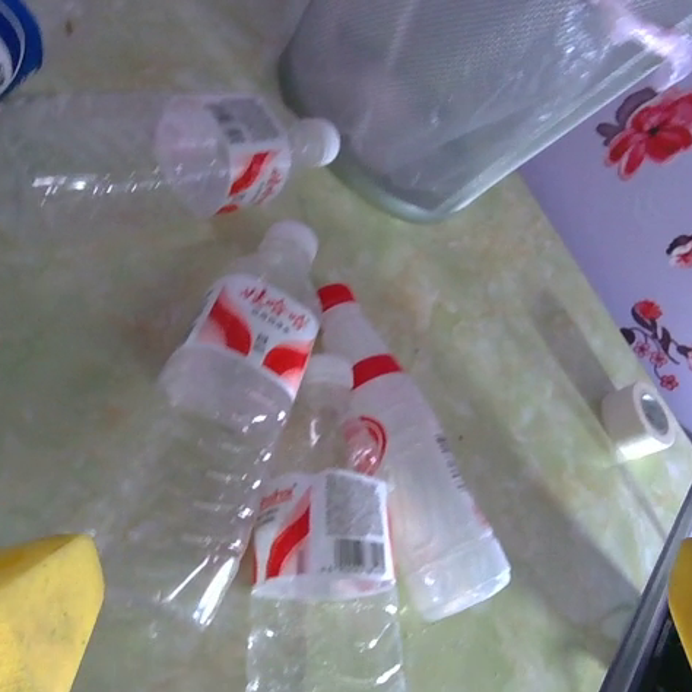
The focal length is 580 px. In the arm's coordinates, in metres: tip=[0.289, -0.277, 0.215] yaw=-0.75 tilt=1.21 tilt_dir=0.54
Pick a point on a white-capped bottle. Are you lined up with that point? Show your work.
White-capped bottle: pixel (66, 167)
Spot straight below the gripper: (86, 648)
Gap right in the picture ~ -0.078 m
Gap up in the picture ~ 0.198 m
Picture right, in the arm's axes = (cos(yaw), sin(yaw)) = (cos(-0.75), sin(-0.75)) = (0.732, -0.682)
Picture up, in the arm's axes = (-sin(yaw), cos(yaw)) = (0.682, 0.732)
Move = gap right * picture right + gap up * picture up = -0.078 * (0.732, -0.682) + 0.198 * (0.682, 0.732) = (0.078, 0.198) m
Goal = tip + move = (0.289, -0.277) + (0.078, 0.198) = (0.367, -0.079) m
Distance to move = sqrt(0.078**2 + 0.198**2) = 0.213 m
Lined up (within 0.02 m)? 0.213 >= 0.02, so no
